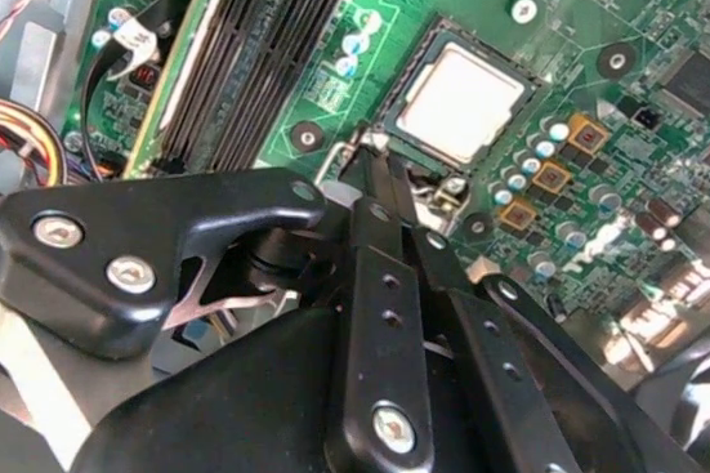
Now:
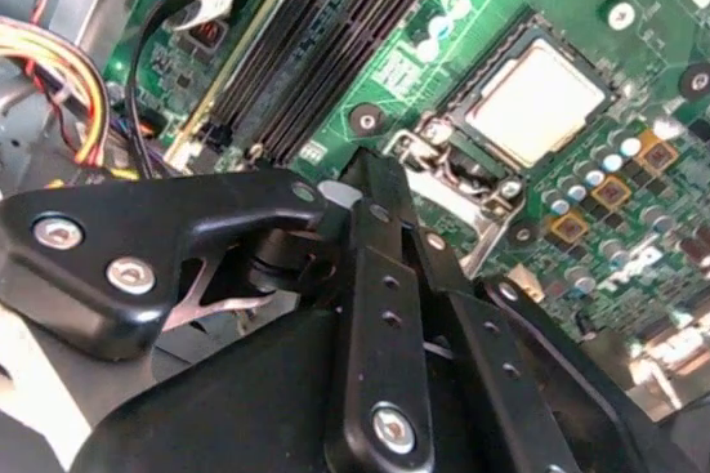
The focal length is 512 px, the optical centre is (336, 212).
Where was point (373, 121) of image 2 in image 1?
[313, 137]
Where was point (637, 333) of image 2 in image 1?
[611, 310]
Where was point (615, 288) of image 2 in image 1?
[580, 268]
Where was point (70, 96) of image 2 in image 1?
[33, 149]
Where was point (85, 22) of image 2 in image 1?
[43, 80]
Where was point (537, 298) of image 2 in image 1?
hidden
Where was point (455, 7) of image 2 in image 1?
[368, 22]
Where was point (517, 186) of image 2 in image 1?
[461, 181]
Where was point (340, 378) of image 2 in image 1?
on the gripper
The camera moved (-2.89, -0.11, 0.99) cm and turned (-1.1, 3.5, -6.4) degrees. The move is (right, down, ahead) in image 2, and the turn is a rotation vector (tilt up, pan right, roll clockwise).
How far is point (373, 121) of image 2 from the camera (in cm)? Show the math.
Same point in image 1: (313, 137)
Lens distortion: small
With the camera's turn undone = (313, 137) rotated by (1.1, -3.5, 6.4) degrees = (291, 123)
Disparity in x = 291 - 373 = -82 px
Pixels from centre = 291 - 336 = -45 px
Depth = (focal length · move right - pixels from centre · move ahead) / disparity = (512 · (-2.89) - (-45) · 0.99) / (-82) = (-1479.68 - (-44.55)) / (-82) = -1435.13 / (-82) = 17.5 cm
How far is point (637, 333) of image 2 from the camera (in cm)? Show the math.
Same point in image 1: (611, 310)
Lens distortion: small
With the camera's turn undone = (611, 310) rotated by (1.1, -3.5, 6.4) degrees = (560, 324)
Disparity in x = 560 - 637 = -77 px
Pixels from centre = 560 - 336 = 224 px
Depth = (focal length · move right - pixels from centre · move ahead) / disparity = (512 · (-2.89) - 224 · 0.99) / (-77) = (-1479.68 - 221.76) / (-77) = -1701.44 / (-77) = 22.1 cm
